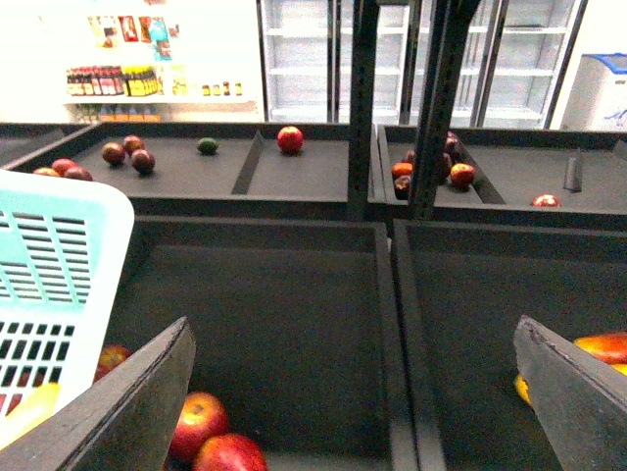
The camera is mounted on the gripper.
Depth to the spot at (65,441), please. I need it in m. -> 0.061 m
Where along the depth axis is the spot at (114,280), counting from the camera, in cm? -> 29.8 cm
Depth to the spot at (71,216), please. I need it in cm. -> 33.5 cm
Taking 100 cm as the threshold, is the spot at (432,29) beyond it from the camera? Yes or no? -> No
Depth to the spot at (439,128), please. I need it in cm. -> 78.4 cm
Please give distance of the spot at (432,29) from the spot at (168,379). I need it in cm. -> 80.1 cm
